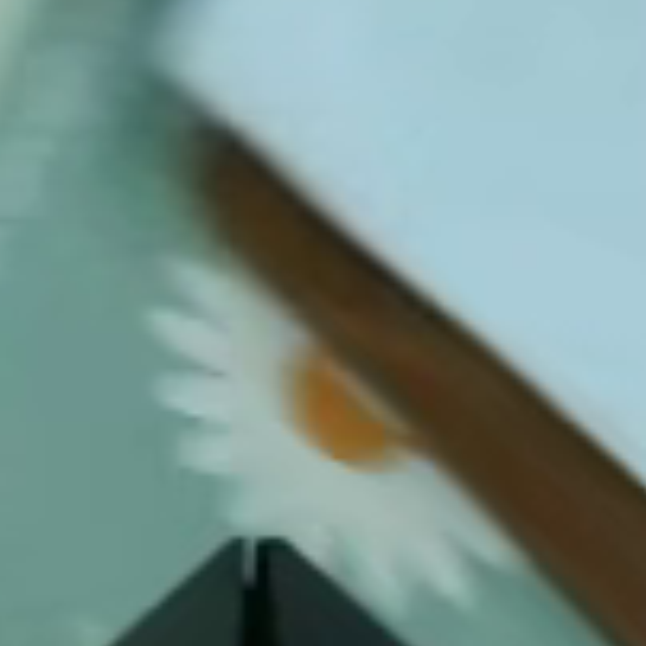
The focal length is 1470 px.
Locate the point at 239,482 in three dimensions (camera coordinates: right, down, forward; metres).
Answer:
(-0.028, 0.053, 0.485)

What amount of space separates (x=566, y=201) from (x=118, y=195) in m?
0.14

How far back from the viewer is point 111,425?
0.49 meters

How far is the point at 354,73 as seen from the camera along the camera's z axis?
0.42 metres

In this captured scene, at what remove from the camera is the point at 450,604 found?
481 millimetres

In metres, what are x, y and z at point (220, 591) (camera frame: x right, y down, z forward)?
(-0.012, 0.032, 0.174)

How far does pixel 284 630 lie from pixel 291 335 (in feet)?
1.01

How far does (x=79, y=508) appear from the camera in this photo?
0.50m

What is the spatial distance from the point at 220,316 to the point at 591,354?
12.1 centimetres

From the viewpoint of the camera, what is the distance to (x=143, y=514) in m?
0.49

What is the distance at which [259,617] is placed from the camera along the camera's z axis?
0.17 meters

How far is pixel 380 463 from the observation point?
18.64 inches

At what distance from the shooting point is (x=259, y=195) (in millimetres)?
441

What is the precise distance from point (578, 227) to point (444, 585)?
0.13 metres

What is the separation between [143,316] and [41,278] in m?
0.04

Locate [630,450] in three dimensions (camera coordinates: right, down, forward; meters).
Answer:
(0.088, 0.037, 0.426)

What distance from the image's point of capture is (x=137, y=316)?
47.5 cm

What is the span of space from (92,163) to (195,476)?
0.11 meters
